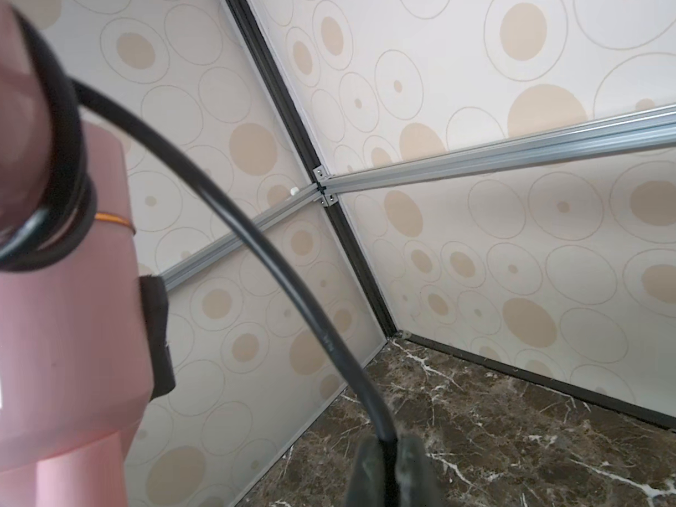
<question>The point at (604, 333) — depth (centimetres)?</question>
<answer>about 53.6 centimetres</answer>
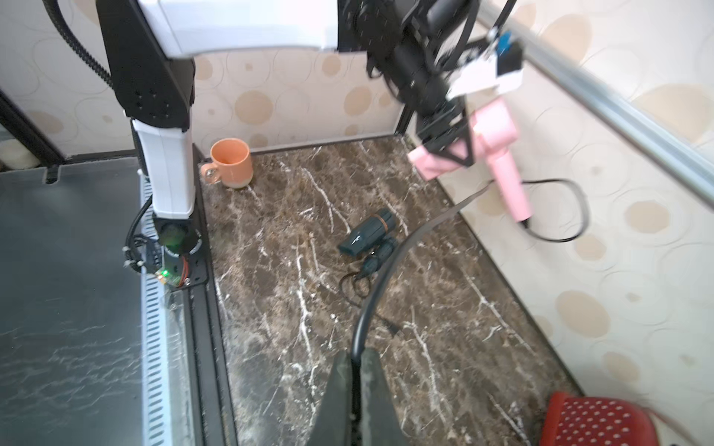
<question>The point at (130, 399) — depth (centimetres)?</question>
<answer>about 41.8 centimetres</answer>
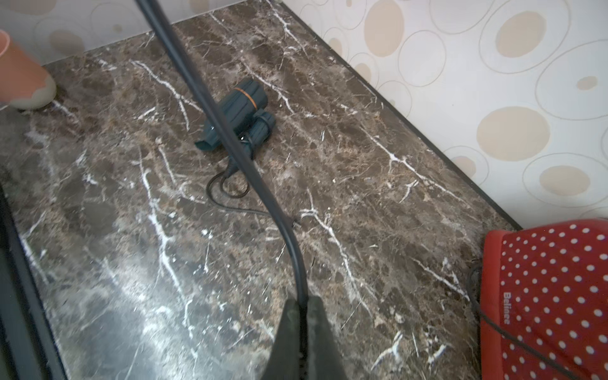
<question>The point at (498, 315) — depth (centimetres)?</question>
<answer>about 32.8 centimetres</answer>
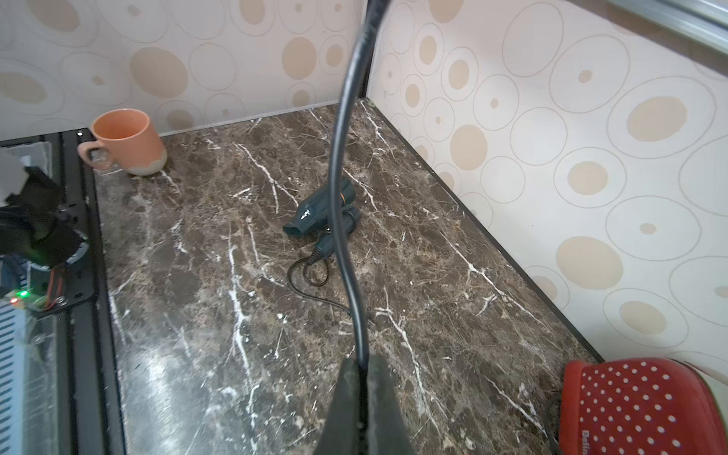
<question>The point at (202, 241) — depth (centimetres)?</question>
<answer>about 48.0 centimetres</answer>
